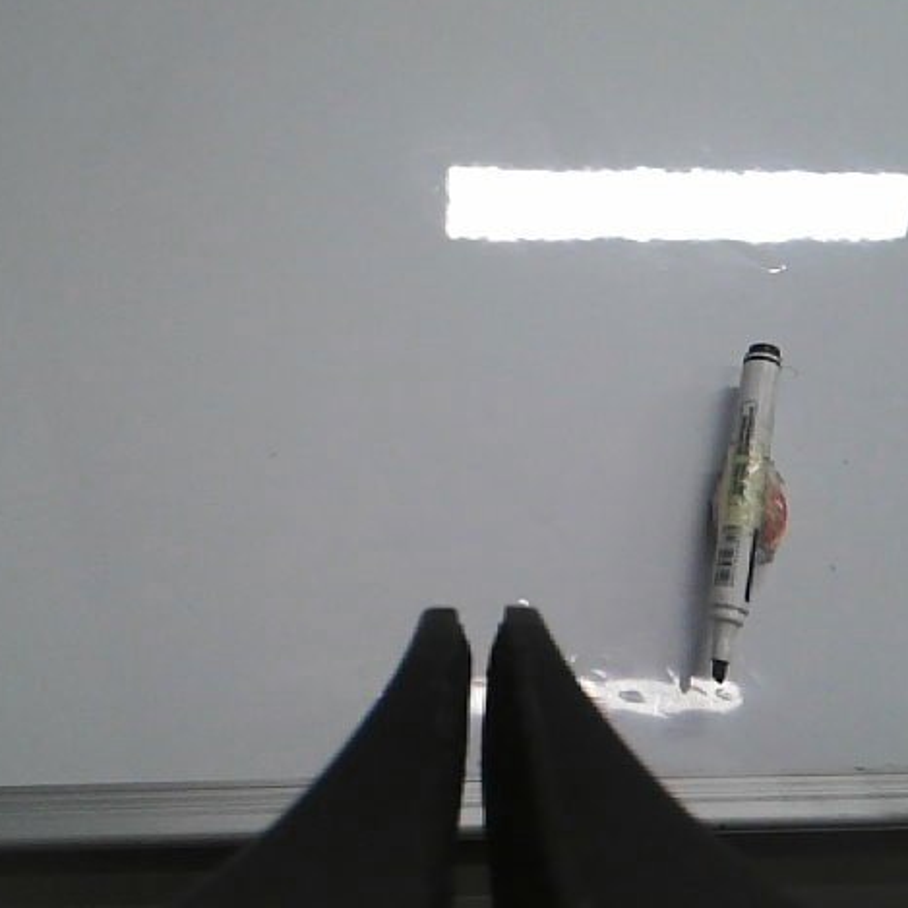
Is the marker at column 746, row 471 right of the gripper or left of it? right
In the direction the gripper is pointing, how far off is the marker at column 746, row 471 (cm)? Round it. 24
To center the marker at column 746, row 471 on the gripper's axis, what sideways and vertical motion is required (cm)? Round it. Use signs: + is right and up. (11, -8)
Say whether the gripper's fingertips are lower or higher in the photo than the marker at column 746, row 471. lower
